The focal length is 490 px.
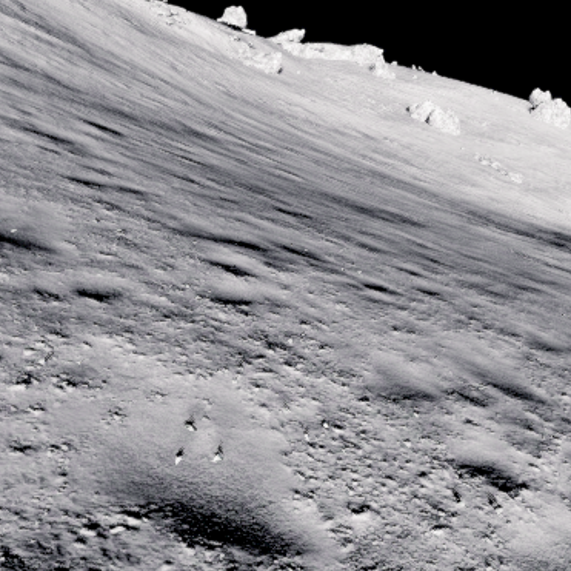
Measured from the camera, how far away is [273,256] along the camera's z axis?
7.69 m

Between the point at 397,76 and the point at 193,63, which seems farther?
the point at 397,76

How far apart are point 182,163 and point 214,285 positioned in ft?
25.1

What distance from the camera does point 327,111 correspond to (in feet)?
174

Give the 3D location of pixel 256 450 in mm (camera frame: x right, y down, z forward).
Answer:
(-184, 1166, 3473)

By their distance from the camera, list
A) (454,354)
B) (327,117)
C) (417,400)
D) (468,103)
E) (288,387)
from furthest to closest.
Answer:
(468,103), (327,117), (454,354), (417,400), (288,387)

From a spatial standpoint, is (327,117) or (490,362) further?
(327,117)

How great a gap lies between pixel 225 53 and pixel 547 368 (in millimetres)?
58443

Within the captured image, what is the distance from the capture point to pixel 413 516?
3245 mm

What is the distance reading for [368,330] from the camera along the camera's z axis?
5988 millimetres

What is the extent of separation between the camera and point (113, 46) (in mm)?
35329

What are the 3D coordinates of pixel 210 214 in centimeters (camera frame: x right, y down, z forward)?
(-121, -119, 893)

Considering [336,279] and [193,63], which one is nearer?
[336,279]

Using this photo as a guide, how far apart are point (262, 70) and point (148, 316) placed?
59.5 metres

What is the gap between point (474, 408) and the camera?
15.9 feet

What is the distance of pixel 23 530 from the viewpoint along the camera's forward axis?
2553mm

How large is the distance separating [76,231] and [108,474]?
4018 mm

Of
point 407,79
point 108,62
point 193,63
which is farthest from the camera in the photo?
point 407,79

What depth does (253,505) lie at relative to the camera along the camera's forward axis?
301 centimetres

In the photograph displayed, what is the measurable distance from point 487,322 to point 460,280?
2.37m

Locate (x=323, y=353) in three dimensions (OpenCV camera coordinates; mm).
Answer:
(428, 712, 5084)

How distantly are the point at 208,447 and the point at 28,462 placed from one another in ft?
3.29

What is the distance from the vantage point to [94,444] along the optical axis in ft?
10.4
